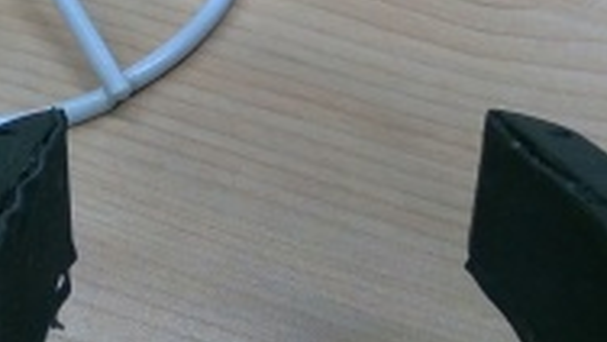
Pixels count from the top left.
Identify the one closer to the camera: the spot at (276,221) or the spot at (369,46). Of the spot at (276,221) and the spot at (369,46), the camera is closer to the spot at (276,221).
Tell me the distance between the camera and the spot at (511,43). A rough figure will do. The camera is separated from the spot at (511,43) by 18 centimeters.
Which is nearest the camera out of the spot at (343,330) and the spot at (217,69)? In the comparison between the spot at (343,330) and the spot at (217,69), the closer to the camera is the spot at (343,330).
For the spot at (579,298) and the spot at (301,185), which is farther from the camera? When the spot at (579,298) and the spot at (301,185) are compared by camera distance, the farther is the spot at (301,185).
